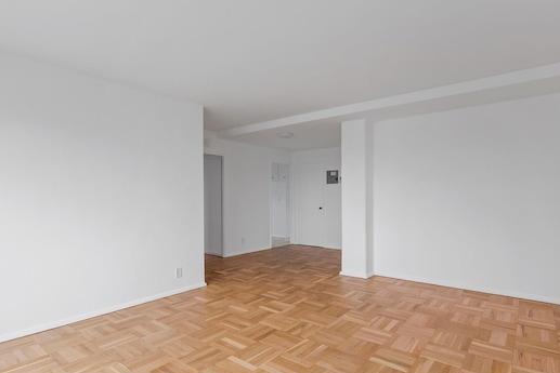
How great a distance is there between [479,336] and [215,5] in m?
3.34

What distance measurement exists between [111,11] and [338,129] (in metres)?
3.78

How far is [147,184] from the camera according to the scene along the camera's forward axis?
3834 mm

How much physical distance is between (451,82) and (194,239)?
365cm

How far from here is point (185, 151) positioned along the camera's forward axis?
424cm

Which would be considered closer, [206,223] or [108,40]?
[108,40]

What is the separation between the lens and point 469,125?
160 inches

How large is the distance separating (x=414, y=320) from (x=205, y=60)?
319 centimetres

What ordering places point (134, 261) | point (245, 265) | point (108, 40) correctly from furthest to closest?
point (245, 265) → point (134, 261) → point (108, 40)

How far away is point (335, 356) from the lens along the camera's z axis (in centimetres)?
239

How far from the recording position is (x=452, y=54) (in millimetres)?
2763

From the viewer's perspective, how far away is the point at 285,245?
760 centimetres

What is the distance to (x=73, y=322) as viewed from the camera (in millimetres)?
3160

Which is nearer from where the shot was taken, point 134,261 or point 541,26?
point 541,26

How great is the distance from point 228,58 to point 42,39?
56.4 inches

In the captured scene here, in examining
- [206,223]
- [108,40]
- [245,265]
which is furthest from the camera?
[206,223]

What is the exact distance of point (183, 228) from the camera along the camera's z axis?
419 cm

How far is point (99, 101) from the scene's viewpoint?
3.46 meters

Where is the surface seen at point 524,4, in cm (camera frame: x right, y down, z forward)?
(159, -118, 204)

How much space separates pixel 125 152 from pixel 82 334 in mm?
1864

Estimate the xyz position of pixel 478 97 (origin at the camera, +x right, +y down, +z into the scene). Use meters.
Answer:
(2.29, -1.02, 3.61)

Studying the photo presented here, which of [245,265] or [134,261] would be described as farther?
[245,265]

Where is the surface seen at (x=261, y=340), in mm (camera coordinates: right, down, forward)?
(-154, 1316, 2686)
